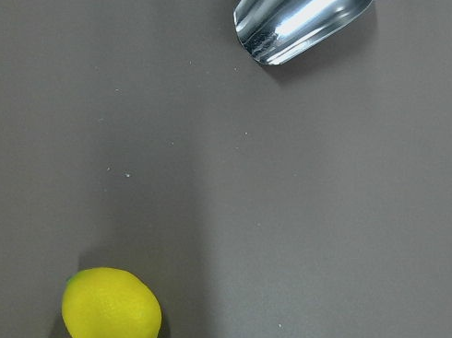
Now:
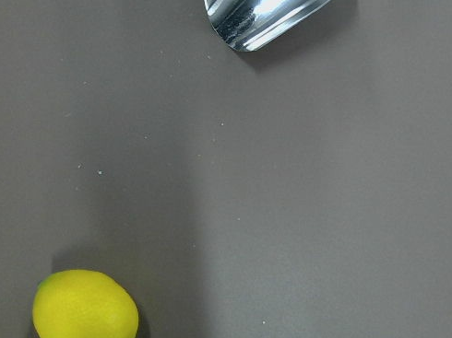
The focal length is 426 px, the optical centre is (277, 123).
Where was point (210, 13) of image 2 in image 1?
[238, 29]
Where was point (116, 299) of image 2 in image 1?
[142, 297]
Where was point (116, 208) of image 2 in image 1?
[142, 210]
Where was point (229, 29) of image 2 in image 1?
[255, 43]
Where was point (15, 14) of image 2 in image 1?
[53, 23]
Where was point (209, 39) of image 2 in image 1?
[237, 52]
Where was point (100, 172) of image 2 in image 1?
[127, 175]
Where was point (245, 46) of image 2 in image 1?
[270, 61]
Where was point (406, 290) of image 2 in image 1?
[416, 299]
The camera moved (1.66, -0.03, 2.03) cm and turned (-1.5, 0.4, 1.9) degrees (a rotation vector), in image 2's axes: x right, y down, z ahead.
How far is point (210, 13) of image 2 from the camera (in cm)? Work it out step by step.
In image 1: (238, 29)
Lens distortion: small
Without the rotation = (238, 29) rotated by (1.5, -0.4, -1.9) degrees = (231, 19)
Parallax in x = 231 - 210 = 21 px
Pixels from centre = 231 - 277 = -46 px
Depth = (focal length * move right - pixels from centre * move ahead) / parallax = (426 * 1.66 - (-46) * 2.03) / 21 = (707.16 - (-93.38)) / 21 = 800.54 / 21 = 38.1 cm
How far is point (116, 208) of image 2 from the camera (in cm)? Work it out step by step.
In image 1: (142, 210)
Lens distortion: small
Without the rotation = (142, 210) rotated by (1.5, -0.4, -1.9) degrees = (142, 203)
Parallax in x = 142 - 116 = 26 px
Pixels from centre = 142 - 277 = -135 px
Depth = (focal length * move right - pixels from centre * move ahead) / parallax = (426 * 1.66 - (-135) * 2.03) / 26 = (707.16 - (-274.05)) / 26 = 981.21 / 26 = 37.7 cm
